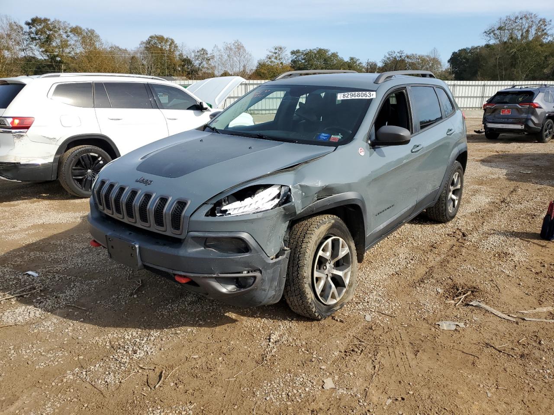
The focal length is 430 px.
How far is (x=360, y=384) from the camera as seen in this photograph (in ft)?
8.51

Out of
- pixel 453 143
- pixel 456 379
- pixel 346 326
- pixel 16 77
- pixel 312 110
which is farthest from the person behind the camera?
pixel 16 77

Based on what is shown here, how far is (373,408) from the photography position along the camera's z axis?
7.85ft

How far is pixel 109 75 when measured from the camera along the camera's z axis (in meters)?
7.07

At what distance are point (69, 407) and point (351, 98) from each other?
3.09 m

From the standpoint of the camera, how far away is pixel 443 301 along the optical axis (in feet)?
11.9

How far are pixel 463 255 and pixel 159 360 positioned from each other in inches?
130

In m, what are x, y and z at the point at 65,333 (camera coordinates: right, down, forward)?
(-1.53, 0.91, 3.09)

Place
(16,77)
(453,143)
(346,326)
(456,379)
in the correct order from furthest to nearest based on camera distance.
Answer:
1. (16,77)
2. (453,143)
3. (346,326)
4. (456,379)

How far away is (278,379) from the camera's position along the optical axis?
8.63 feet

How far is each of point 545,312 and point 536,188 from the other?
195 inches

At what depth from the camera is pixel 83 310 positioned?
3.40 metres

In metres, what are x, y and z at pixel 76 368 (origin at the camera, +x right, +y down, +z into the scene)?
(-1.27, 1.02, 2.71)

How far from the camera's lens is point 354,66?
64.1 meters

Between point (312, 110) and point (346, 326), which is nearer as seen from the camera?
point (346, 326)

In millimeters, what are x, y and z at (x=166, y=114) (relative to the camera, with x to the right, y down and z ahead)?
(-1936, -1626, 7516)

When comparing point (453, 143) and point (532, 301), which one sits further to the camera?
point (453, 143)

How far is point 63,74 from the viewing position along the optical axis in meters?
6.62

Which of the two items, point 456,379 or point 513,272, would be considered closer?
point 456,379

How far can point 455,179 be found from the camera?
543 cm

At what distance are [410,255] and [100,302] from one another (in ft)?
10.1

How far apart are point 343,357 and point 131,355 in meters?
1.41

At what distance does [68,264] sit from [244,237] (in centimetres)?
253
